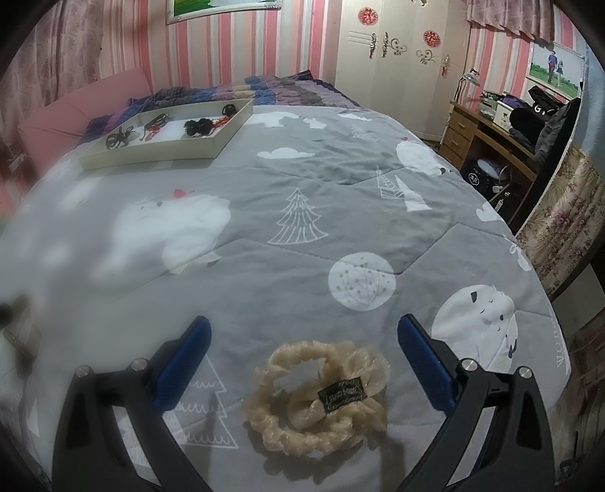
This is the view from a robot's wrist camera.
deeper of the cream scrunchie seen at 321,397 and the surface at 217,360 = The surface at 217,360.
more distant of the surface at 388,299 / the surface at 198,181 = The surface at 198,181.
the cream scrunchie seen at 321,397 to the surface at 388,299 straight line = 9.4 cm.
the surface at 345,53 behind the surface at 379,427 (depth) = 156.5 cm.
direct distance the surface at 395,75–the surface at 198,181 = 262.1 cm.
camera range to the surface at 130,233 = 20.0 cm.
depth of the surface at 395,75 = 184.2 cm.
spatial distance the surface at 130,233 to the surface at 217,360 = 17.1 cm.
